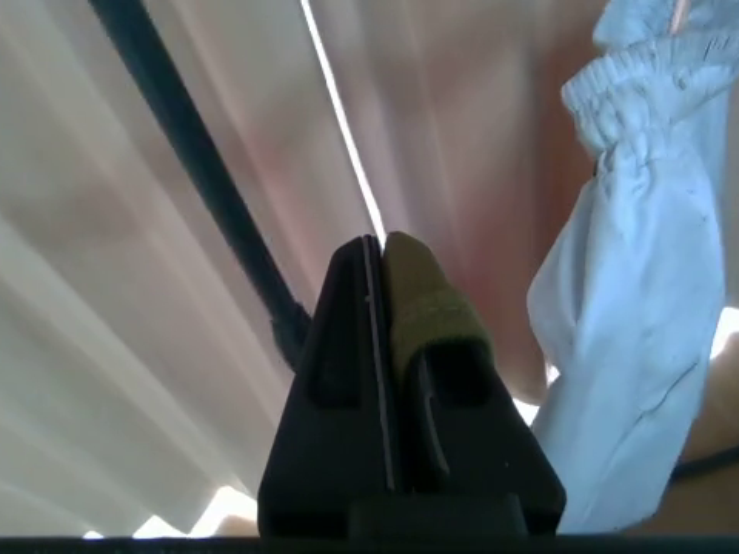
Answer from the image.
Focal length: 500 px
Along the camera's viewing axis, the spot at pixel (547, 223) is 70.6 cm out.
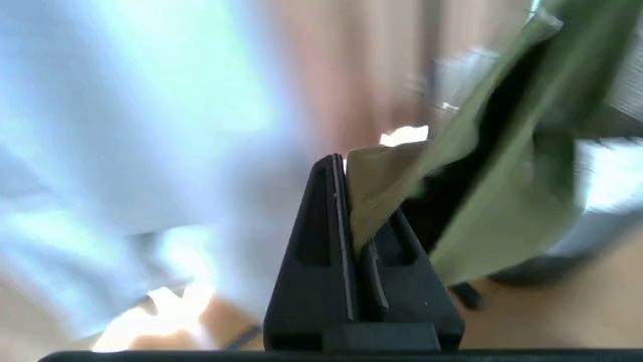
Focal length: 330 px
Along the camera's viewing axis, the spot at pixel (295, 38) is 62.1 cm out.
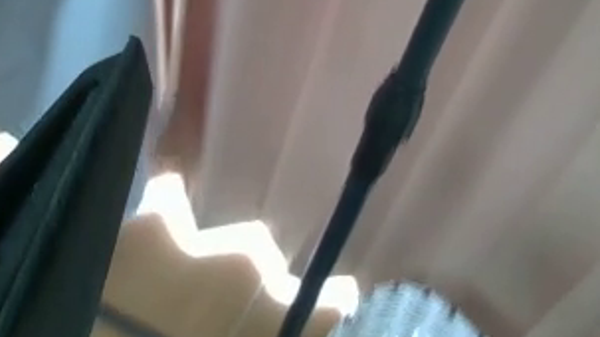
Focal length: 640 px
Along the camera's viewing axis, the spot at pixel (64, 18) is 66.8 cm out.
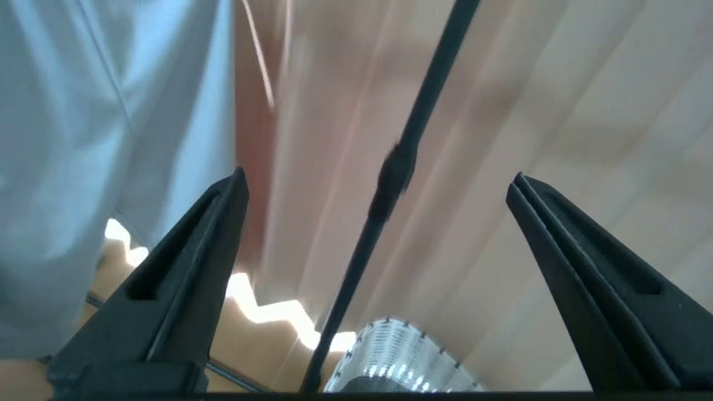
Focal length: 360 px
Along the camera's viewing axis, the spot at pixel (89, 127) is 48.0 cm out.
